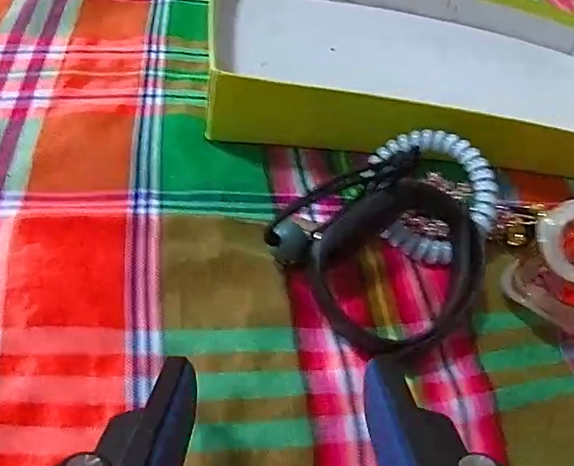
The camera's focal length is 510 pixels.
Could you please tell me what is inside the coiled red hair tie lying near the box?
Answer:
The coiled tie is pale blue-grey, not red.
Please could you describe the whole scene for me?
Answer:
A bright plaid cloth in red, green, brown and pink covers the surface, and a yellow-green box with a white interior sits at the top. Below the box are a black loop, a pale coiled band, some small shiny pieces and a partly visible clear and whitish object at the right. Two dark gripper fingers reach in from the bottom.
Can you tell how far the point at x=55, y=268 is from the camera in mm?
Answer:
156 millimetres
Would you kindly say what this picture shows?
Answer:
It shows a black loop with a grey bead, a pale coiled band and other small items on a colourful plaid cloth beside a yellow-green box, with two dark gripper fingers at the bottom edge.
